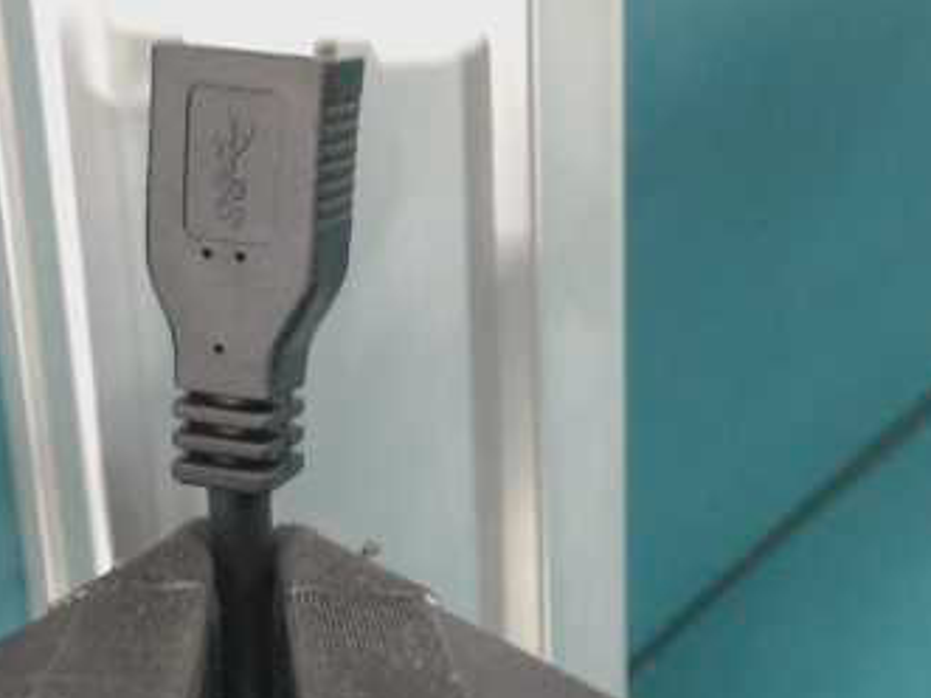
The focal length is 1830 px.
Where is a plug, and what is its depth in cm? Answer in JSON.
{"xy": [254, 130], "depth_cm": 14.4}
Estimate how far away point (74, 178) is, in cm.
16.2
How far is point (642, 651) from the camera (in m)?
0.238
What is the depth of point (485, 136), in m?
0.179
